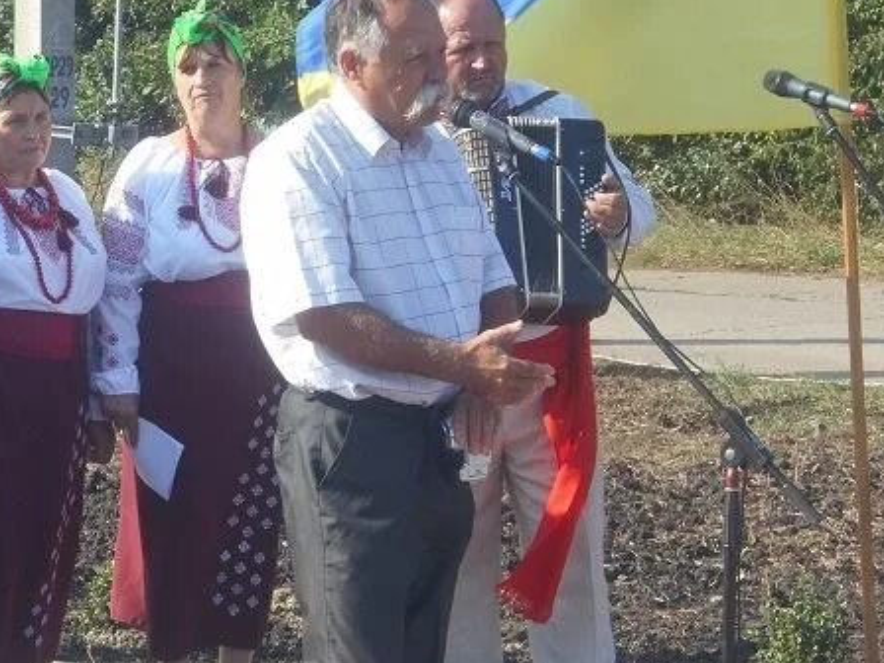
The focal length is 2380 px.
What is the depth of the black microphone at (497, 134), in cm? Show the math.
Edges: (451, 105), (555, 163)
Physical size across the view ≈ 23.9 cm
Size in the image = √((555 - 451)² + (163 - 105)²) = 119 px
Depth = focal length · physical size / size in the image = 2380 · 23.9 / 119 = 478.0 cm
